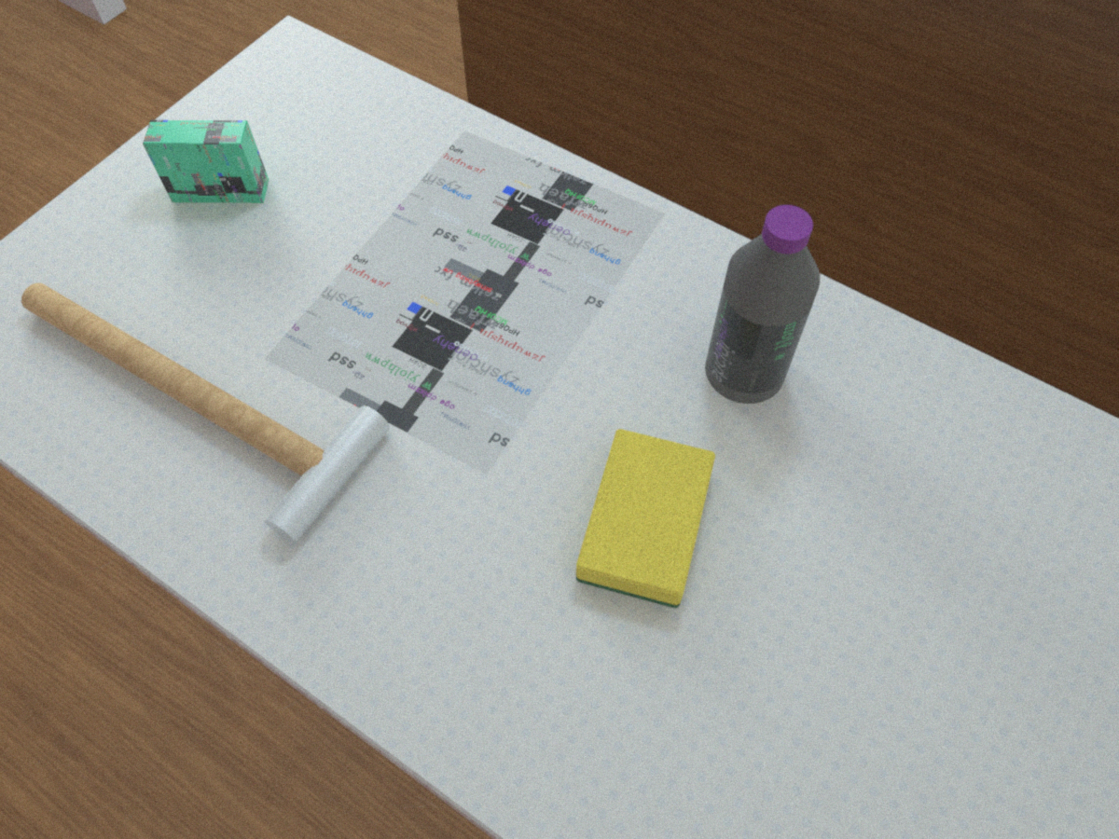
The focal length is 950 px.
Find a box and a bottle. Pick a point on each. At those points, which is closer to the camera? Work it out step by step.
Box: at (207, 160), depth: about 80.1 cm
Bottle: at (763, 309), depth: about 63.6 cm
Compare the depths: 63.6 < 80.1
Answer: bottle
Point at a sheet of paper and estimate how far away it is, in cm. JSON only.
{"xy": [468, 297], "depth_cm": 79.0}
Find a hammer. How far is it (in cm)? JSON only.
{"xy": [227, 412], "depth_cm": 70.6}
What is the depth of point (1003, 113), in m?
0.904
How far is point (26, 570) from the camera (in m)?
1.460
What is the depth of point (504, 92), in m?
1.307
